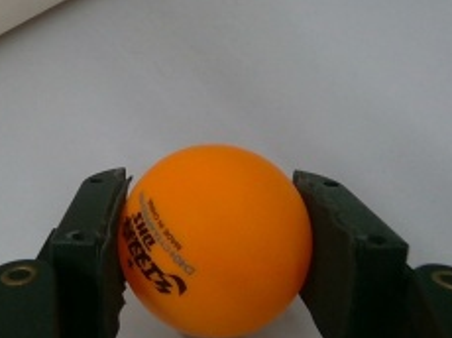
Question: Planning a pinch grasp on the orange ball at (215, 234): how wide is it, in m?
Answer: approx. 0.032 m

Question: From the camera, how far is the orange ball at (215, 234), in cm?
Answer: approx. 6.2 cm

